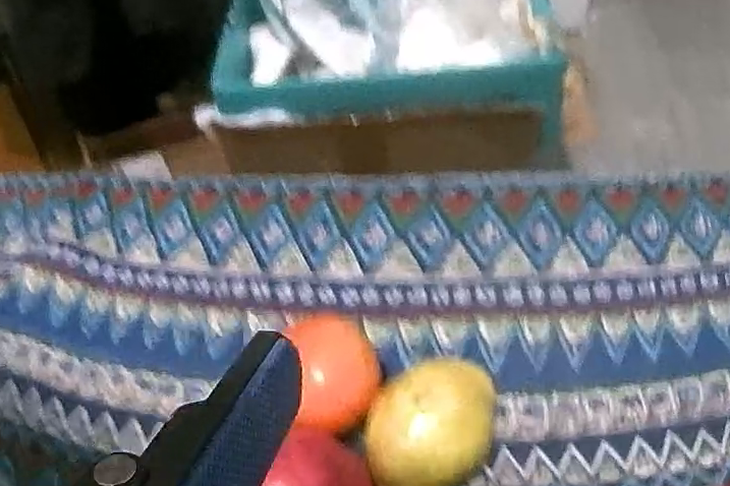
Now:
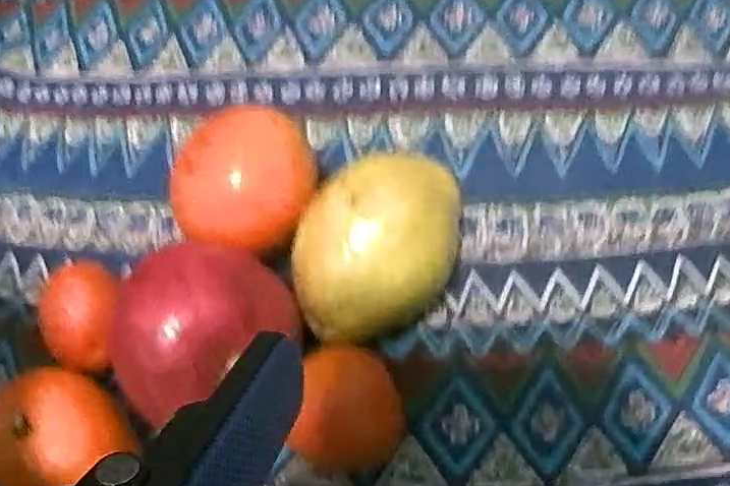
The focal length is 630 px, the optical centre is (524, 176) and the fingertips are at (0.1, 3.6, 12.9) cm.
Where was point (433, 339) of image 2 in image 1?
out of view
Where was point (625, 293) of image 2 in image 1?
[626, 461]
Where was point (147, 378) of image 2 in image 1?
out of view
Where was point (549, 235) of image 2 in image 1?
[565, 417]
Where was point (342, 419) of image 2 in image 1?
out of view
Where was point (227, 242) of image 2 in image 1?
[313, 426]
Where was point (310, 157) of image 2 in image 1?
[374, 358]
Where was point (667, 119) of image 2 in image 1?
[661, 318]
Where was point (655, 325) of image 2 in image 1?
out of view
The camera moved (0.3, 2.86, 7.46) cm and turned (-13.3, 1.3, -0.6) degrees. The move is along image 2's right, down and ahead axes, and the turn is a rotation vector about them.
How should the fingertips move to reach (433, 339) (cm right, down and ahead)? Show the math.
Match in image 1: out of view, so can't triangulate
Depth by eye ≈ 25.1 cm
Right of the camera ≈ -3.7 cm
Down from the camera ≈ 6.7 cm
From the fingertips = (right, down, depth) - fingertips = (-3.7, 6.7, 25.1) - (0.1, 3.6, 12.9) = (-3.8, 3.1, 12.2) cm
Would the fingertips close on that exact spot? no
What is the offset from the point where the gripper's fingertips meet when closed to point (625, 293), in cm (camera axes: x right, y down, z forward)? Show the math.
Match in image 1: (626, 461)
Lens distortion: too large to triangulate
Depth by eye ≈ 26.6 cm
Right of the camera = (x - centre x) × depth / focal length = (625 - 524) × 26.6 / 630 = 4.3 cm
Down from the camera = (y - centre y) × depth / focal length = (293 - 176) × 26.6 / 630 = 4.9 cm
From the fingertips = (right, down, depth) - fingertips = (4.3, 4.9, 26.6) - (0.1, 3.6, 12.9) = (4.2, 1.3, 13.7) cm
Would the fingertips close on that exact spot? no
